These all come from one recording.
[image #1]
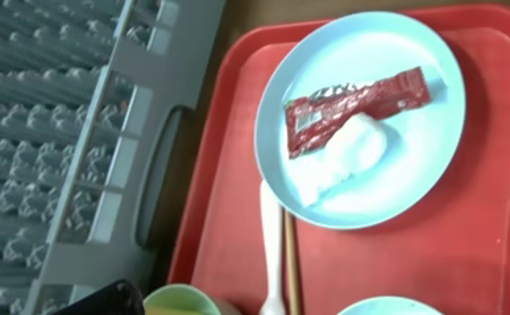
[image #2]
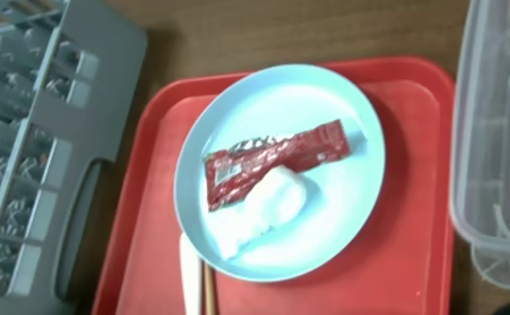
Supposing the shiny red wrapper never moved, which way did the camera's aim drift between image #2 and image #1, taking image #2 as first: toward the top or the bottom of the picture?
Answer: The bottom
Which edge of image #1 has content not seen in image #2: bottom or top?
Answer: Bottom
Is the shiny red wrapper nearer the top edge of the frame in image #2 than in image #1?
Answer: No
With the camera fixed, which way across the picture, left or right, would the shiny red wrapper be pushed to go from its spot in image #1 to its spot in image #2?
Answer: Left
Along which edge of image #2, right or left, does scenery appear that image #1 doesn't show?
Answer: Right
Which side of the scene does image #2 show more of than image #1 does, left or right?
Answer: Right
